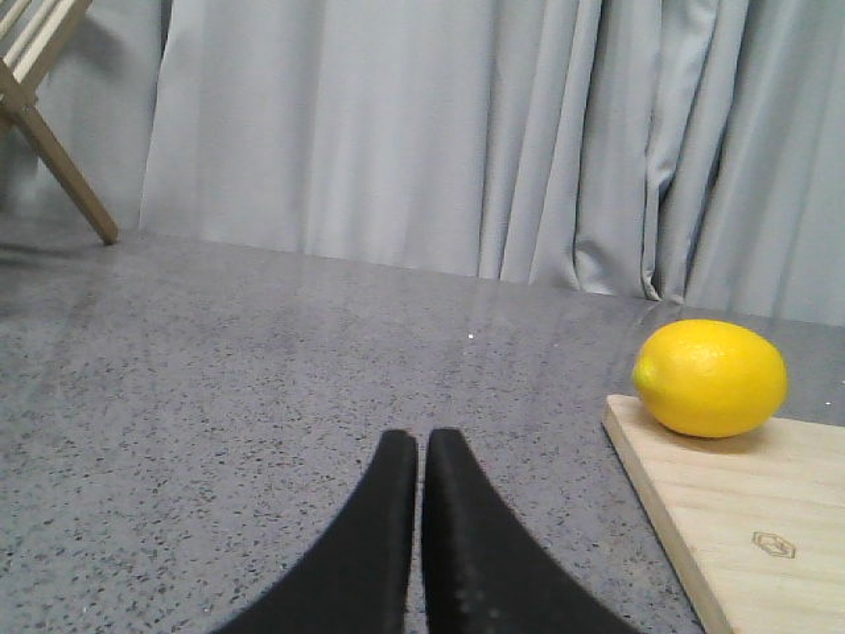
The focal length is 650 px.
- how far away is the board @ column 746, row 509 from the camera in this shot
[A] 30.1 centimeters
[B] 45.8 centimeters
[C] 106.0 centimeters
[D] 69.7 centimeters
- [A] 30.1 centimeters
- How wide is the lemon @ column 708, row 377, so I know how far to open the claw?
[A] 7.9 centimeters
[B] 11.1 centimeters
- [A] 7.9 centimeters
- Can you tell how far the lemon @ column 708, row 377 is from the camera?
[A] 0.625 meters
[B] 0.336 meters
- [B] 0.336 meters
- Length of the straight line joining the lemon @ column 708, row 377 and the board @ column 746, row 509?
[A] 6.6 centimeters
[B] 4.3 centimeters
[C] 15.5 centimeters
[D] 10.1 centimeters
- [A] 6.6 centimeters
